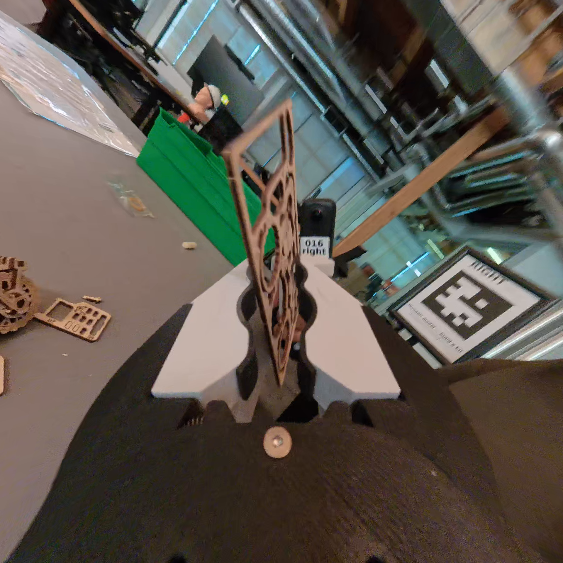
what is distance of the spot at pixel <174, 169> to the camera
Answer in centimetres.
Answer:
Approx. 42.1 cm.
Is the spot at pixel <386, 40> less than 130 cm out from the lens?
Answer:
Nope.
How far off is the spot at pixel <174, 169> from the spot at pixel <250, 554>? Answer in centimetres.
Answer:
Approx. 49.0 cm.
Any idea how far the spot at pixel <386, 40> is from the spot at pixel <169, 359>? Answer in centimetres.
Answer:
Approx. 489.9 cm.
How far does the spot at pixel <169, 359> lie from the point of view of this shot? Answer in centimetres.
Answer:
Approx. 7.2 cm.
Along the viewing direction, how far away is the spot at pixel <169, 543>? Answer in centimetres.
Answer:
Approx. 3.8 cm.
